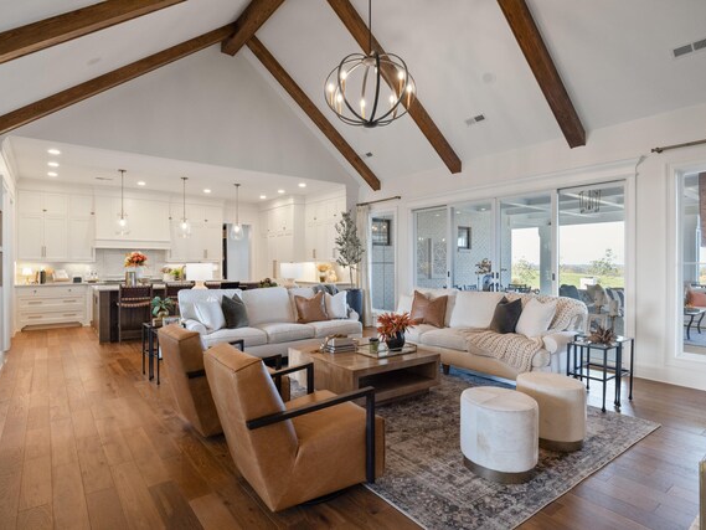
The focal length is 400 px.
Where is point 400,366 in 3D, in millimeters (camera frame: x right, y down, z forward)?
(415, 905, 3613)

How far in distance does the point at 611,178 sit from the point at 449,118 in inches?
88.9

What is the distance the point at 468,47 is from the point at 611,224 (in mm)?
2802

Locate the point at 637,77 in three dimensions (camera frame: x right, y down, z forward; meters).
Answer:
(3.00, -1.98, 4.40)

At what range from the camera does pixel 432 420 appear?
3.35 metres

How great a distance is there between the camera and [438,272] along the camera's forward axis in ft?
24.1

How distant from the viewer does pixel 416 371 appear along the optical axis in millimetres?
4063

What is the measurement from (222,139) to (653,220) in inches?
242

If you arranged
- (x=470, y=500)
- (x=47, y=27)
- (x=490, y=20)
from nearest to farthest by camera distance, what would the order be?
(x=470, y=500) → (x=47, y=27) → (x=490, y=20)

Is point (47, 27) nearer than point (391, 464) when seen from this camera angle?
No

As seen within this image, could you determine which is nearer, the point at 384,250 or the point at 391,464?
the point at 391,464

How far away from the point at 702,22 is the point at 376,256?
5743 mm

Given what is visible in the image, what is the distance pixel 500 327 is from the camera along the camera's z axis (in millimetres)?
4512

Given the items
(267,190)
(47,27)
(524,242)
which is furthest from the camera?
(267,190)

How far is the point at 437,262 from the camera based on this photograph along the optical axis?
7366 mm

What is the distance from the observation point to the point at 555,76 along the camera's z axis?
183 inches

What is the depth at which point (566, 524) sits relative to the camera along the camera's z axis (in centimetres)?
206

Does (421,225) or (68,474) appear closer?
(68,474)

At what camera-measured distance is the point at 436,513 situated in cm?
212

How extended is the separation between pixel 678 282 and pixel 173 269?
847 cm

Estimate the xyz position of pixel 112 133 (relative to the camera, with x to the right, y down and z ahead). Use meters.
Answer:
(-3.50, -1.91, 5.73)

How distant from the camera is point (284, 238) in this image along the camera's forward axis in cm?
1002

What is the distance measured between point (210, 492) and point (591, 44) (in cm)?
528
